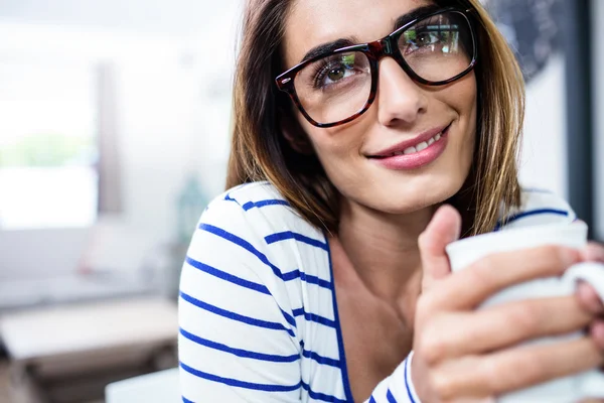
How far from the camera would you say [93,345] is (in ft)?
8.01

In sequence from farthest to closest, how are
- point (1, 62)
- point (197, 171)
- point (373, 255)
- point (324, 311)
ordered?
1. point (197, 171)
2. point (1, 62)
3. point (373, 255)
4. point (324, 311)

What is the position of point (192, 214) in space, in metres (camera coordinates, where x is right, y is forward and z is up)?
(-0.91, 4.10, -0.10)

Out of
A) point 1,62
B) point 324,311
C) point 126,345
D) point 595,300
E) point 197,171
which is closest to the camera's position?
point 595,300

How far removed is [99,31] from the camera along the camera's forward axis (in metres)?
3.90

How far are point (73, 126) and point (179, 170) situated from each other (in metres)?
0.91

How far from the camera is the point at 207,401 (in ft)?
2.19

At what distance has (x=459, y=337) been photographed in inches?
14.4

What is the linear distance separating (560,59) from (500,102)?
3.67 feet

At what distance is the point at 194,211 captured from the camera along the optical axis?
4.10 m

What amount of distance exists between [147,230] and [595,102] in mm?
3406

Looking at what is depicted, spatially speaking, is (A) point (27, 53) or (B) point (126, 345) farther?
(A) point (27, 53)

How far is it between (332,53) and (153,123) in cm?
373

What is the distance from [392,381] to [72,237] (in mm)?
3854

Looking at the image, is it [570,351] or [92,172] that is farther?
[92,172]

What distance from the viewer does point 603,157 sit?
163cm

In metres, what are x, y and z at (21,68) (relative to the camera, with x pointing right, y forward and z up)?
(-2.10, 3.68, 1.00)

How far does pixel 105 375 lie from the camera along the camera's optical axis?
2.89 m

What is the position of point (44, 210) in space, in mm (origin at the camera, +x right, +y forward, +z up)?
(-1982, 3787, -66)

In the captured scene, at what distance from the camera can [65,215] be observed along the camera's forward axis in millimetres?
3857

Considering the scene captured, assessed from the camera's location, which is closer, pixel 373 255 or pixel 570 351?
pixel 570 351

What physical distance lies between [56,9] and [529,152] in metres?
3.32

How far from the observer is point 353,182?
2.55 feet
